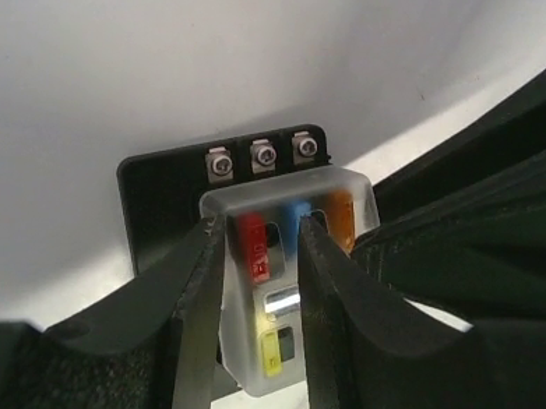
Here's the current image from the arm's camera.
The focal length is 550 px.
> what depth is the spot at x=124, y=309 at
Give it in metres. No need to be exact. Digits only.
0.09
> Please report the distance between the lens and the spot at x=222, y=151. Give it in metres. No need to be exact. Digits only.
0.17
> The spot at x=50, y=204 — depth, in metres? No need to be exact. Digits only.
0.15
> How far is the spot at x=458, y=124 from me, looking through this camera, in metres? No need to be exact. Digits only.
0.21
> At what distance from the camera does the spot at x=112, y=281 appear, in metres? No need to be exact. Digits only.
0.16
